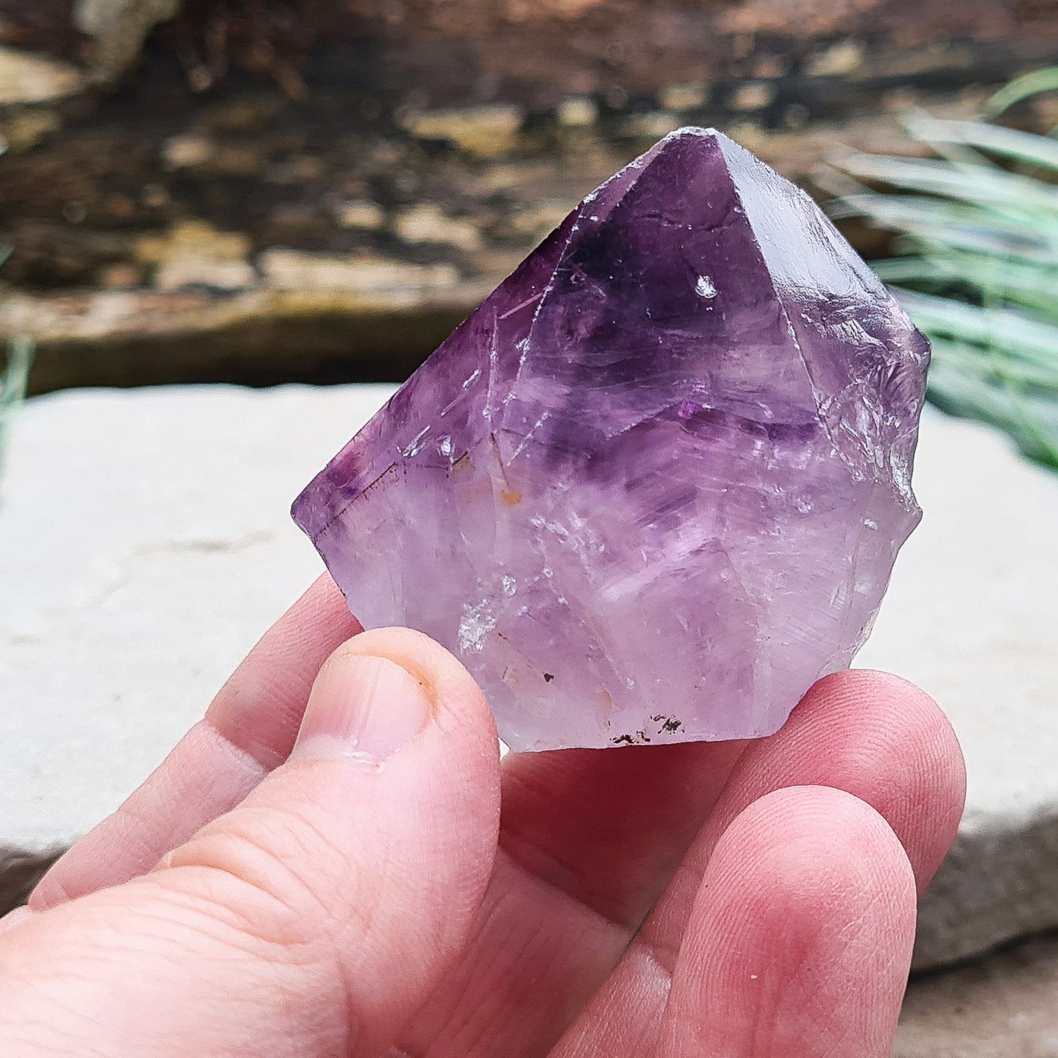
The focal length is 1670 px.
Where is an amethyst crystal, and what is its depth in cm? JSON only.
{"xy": [646, 463], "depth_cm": 18.0}
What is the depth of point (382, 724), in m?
0.170
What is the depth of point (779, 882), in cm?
17.0
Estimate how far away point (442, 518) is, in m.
0.188
